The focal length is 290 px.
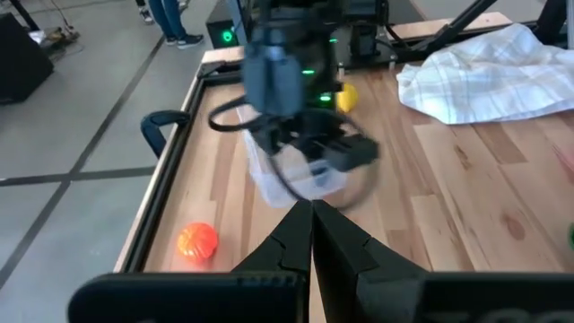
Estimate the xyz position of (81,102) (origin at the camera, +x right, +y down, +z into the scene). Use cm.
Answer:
(-182.7, -54.4, 252.3)

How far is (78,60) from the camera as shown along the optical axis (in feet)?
10.32

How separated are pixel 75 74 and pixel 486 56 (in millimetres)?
3547

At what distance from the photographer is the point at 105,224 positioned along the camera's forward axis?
5.121 ft

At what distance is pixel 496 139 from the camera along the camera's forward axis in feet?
1.46

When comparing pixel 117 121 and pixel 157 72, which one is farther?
pixel 157 72

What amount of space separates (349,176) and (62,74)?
362.5 centimetres

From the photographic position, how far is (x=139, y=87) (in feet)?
8.38

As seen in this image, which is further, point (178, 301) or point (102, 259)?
point (102, 259)

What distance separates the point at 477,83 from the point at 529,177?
0.18 metres

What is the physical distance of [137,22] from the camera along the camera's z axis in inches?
144.66

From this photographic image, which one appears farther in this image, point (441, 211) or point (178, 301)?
point (441, 211)

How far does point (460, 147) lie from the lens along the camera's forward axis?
1.459ft

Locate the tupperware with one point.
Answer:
(296, 178)

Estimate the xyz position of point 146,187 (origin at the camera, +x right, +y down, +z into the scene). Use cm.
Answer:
(-84.4, 13.2, 171.0)

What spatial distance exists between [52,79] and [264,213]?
3.56 meters

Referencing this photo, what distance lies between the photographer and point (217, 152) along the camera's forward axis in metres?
0.52

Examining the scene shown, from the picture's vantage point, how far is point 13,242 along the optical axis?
1.57 metres
